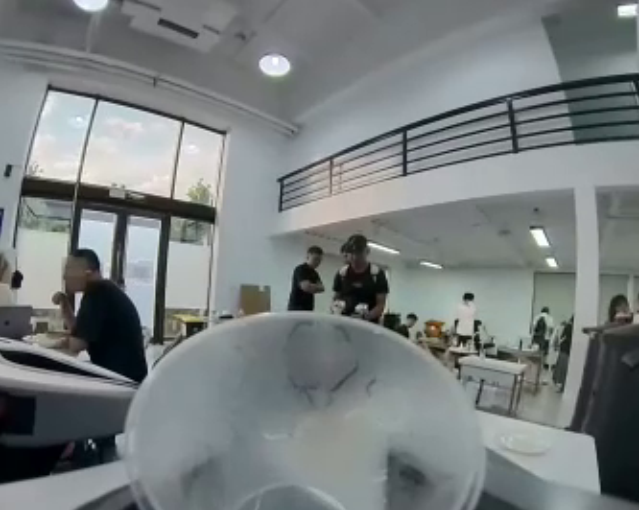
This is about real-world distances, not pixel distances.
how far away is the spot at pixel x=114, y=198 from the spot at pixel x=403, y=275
That's roughly 6.58 metres.
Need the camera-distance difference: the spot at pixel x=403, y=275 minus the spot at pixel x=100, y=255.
2.95 metres, approximately.
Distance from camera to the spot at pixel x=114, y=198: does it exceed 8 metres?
no
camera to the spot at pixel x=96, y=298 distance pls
Somewhere near 1.27 metres.
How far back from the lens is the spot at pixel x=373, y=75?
4.83 metres.
